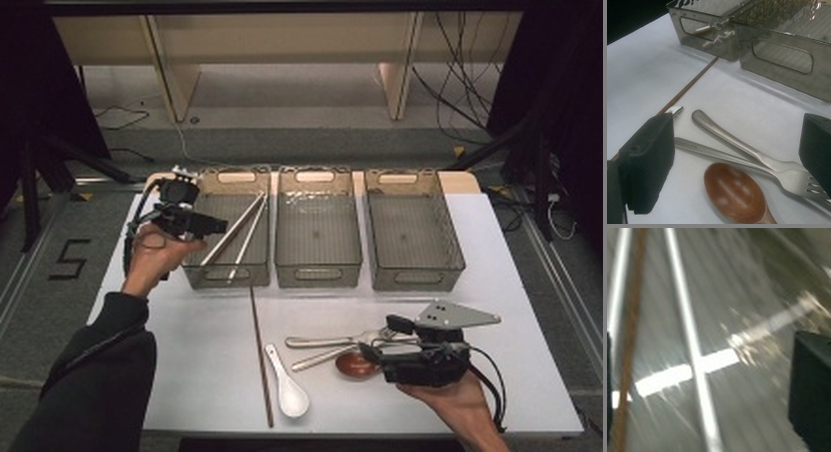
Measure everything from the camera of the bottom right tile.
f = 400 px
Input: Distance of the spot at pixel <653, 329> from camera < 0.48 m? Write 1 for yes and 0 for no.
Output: 1
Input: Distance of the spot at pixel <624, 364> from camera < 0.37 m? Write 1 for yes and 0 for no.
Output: 1
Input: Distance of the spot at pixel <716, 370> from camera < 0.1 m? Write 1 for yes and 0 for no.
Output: 0
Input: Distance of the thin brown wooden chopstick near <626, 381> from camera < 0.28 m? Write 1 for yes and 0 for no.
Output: 1
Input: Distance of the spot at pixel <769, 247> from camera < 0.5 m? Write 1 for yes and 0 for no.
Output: 1
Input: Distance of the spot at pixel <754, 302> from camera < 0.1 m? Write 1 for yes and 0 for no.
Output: 0
